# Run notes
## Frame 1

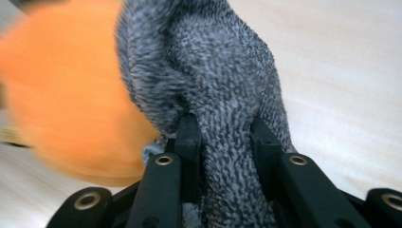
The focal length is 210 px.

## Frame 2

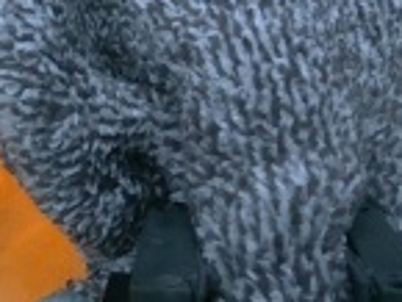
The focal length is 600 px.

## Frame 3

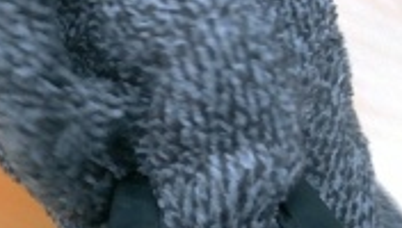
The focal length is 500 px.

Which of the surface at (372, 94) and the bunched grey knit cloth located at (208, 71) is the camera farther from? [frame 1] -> The surface at (372, 94)
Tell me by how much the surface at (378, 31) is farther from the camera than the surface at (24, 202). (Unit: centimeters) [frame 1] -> 7.1 cm
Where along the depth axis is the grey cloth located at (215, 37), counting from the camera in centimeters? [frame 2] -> 8.3 cm
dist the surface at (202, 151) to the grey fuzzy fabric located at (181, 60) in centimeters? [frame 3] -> 1.4 cm
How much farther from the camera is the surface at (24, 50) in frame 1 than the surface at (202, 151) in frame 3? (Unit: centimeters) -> 2.1 cm
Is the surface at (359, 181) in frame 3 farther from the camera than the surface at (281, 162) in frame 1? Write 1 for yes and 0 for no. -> 1
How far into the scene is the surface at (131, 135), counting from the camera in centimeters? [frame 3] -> 8.3 cm
